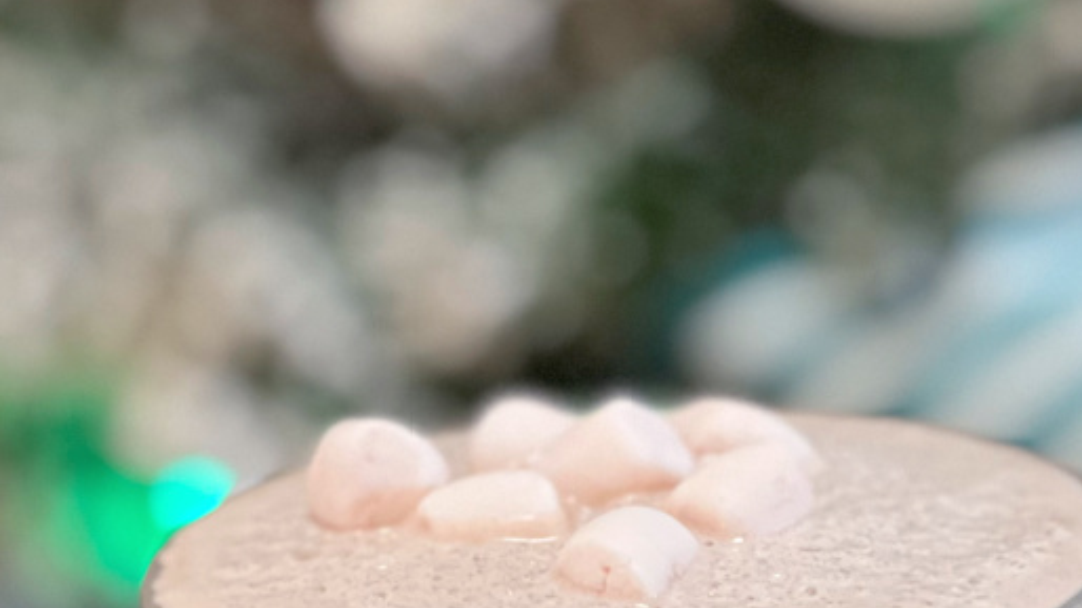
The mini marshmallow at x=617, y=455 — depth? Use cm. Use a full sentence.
Seen from the camera, the mini marshmallow at x=617, y=455 lies at a depth of 34.1 cm.
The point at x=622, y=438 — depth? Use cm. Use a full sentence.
Seen from the camera, the point at x=622, y=438 lies at a depth of 34.1 cm.
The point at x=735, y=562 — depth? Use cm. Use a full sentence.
Seen from the camera, the point at x=735, y=562 lies at a depth of 32.1 cm.
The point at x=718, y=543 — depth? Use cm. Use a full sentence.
Seen from the camera, the point at x=718, y=543 lies at a depth of 32.7 cm.
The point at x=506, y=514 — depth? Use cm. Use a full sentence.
Seen from the camera, the point at x=506, y=514 lies at a depth of 33.1 cm.
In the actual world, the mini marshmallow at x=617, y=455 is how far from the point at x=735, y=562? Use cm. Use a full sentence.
distance from the mini marshmallow at x=617, y=455 to the point at x=735, y=562 is roughly 2.6 cm
